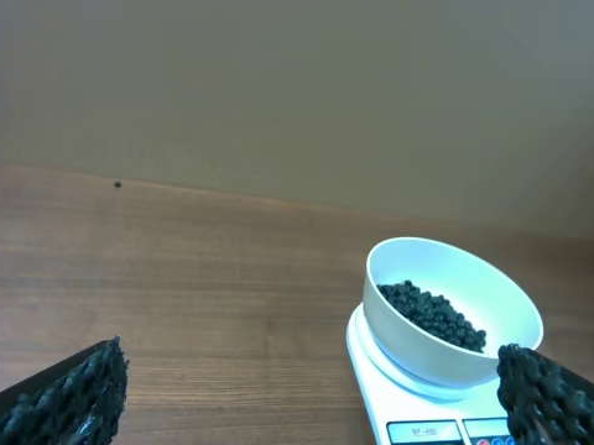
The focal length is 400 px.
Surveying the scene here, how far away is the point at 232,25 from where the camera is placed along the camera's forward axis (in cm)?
52.5

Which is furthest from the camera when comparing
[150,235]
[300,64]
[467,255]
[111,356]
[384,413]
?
[300,64]

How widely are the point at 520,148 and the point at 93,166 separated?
0.69 meters

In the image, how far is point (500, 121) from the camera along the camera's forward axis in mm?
641

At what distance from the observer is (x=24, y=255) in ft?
1.43

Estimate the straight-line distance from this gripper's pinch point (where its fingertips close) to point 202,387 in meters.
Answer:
0.28

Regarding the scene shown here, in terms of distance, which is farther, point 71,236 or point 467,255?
point 71,236

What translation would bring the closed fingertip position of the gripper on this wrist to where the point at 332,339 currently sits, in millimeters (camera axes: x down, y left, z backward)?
(89, -32, -324)

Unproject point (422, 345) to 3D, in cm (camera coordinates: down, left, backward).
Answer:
(9.7, -9.9, -30.9)

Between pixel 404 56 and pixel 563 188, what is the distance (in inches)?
16.76

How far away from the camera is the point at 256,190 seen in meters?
0.66

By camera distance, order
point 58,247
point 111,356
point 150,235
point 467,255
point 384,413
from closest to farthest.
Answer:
point 111,356, point 384,413, point 467,255, point 58,247, point 150,235

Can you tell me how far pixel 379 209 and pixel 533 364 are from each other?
0.63 metres

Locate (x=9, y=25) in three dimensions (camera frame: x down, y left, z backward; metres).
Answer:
(-0.236, 0.343, -0.500)

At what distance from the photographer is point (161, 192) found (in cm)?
60.9

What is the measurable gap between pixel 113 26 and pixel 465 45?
47.9 centimetres

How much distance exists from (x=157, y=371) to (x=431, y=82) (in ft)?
1.73

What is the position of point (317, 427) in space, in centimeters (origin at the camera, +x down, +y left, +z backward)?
(17.0, -1.7, -33.0)

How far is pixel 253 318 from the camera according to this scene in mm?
424

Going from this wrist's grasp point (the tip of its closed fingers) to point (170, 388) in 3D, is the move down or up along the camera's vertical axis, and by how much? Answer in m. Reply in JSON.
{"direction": "down", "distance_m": 0.103}

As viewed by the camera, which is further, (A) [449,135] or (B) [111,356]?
(A) [449,135]

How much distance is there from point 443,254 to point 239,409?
261 millimetres

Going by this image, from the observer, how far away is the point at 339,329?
434mm

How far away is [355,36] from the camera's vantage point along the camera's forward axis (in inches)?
21.58

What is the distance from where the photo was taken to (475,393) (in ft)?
1.15

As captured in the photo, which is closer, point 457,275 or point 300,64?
point 457,275

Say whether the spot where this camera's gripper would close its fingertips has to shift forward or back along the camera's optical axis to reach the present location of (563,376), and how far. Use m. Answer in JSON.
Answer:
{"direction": "back", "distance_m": 0.021}
